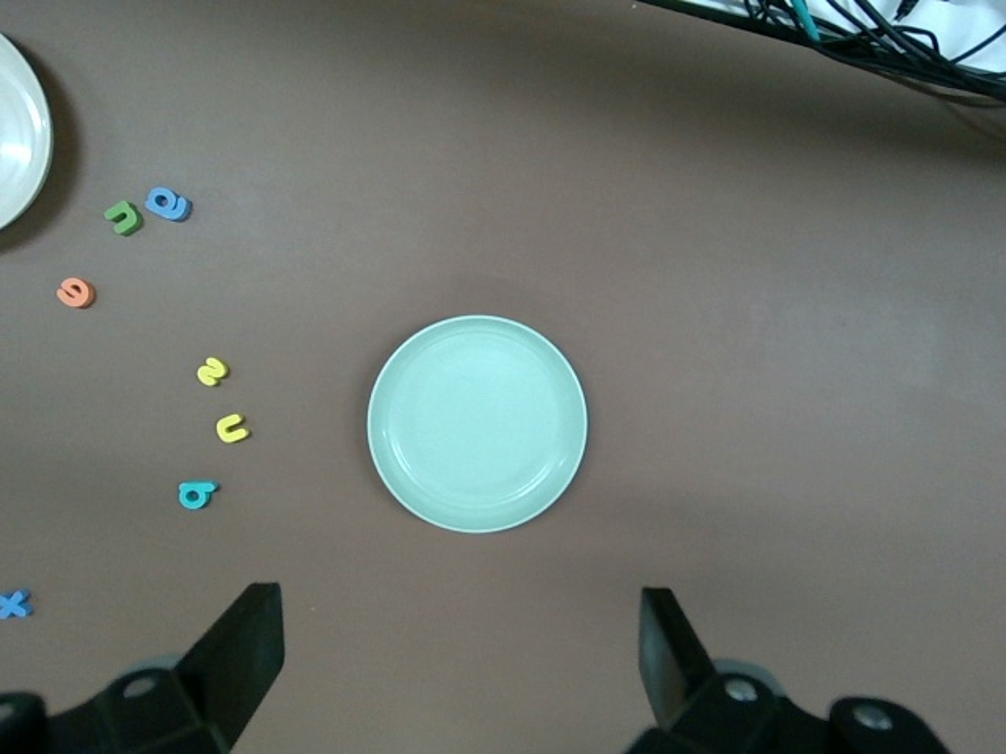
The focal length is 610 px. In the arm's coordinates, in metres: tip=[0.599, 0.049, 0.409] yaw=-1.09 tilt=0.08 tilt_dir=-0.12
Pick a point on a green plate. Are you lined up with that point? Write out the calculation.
Green plate: at (477, 420)
Spot straight below the gripper: (471, 422)
Offset right in the picture ≈ 0.006 m
Offset up in the picture ≈ 0.003 m
Picture right, in the arm's axes = (cos(yaw), sin(yaw)) = (cos(-1.09), sin(-1.09)) = (0.462, -0.887)
Picture up, in the arm's axes = (-sin(yaw), cos(yaw)) = (0.887, 0.462)
Move = offset right * picture right + offset up * picture up = 0.006 * (0.462, -0.887) + 0.003 * (0.887, 0.462) = (0.005, -0.004) m
New position = tip + move = (0.599, 0.049) + (0.005, -0.004) = (0.604, 0.045) m
Distance to move = sqrt(0.005^2 + (-0.004)^2) = 0.006 m
Lined up (within 0.02 m)? 0.006 < 0.02, so yes
